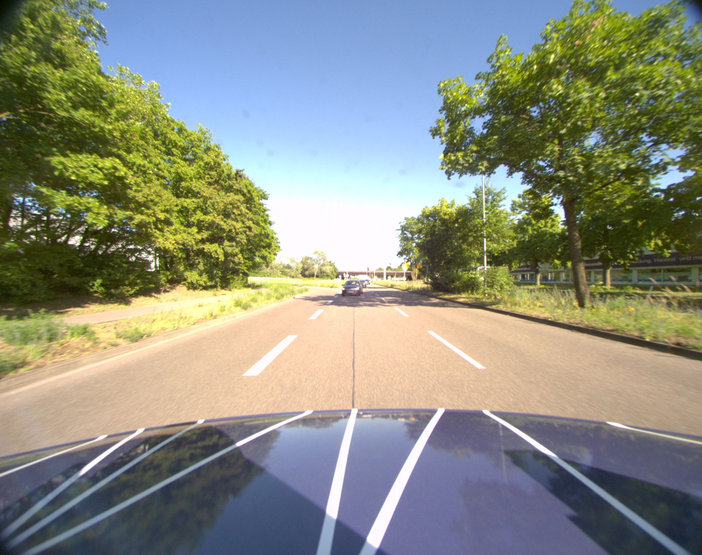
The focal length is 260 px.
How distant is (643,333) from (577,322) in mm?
1527

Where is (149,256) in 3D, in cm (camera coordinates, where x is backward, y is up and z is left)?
(-1724, 140, 1337)

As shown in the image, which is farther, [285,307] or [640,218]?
[640,218]

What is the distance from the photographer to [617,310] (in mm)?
8439

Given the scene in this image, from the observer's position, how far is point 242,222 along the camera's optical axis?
1997 centimetres

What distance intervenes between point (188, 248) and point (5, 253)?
1134 cm

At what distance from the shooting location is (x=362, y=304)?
1552 cm

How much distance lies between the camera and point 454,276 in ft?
65.7

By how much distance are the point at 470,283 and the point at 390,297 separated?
6128mm

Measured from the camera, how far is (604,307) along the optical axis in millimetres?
8313

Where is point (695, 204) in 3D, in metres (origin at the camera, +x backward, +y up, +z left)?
(-19.55, 5.69, -26.86)

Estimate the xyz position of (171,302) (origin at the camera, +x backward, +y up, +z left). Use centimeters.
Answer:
(-1354, -133, 939)

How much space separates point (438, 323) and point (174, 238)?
13.8 metres

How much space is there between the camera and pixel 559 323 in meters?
7.43

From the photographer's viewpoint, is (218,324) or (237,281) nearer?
(218,324)

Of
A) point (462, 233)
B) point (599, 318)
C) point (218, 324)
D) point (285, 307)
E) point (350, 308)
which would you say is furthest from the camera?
point (462, 233)

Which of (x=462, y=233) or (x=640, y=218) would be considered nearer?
(x=462, y=233)

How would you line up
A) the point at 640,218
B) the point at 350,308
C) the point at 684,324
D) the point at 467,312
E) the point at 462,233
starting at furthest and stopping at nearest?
1. the point at 640,218
2. the point at 462,233
3. the point at 350,308
4. the point at 467,312
5. the point at 684,324

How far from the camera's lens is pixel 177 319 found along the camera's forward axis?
8992 mm

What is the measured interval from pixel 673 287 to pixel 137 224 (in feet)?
142

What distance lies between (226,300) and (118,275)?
195 inches

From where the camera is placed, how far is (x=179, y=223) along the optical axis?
1799 cm

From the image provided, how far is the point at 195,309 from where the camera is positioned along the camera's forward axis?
11.3m
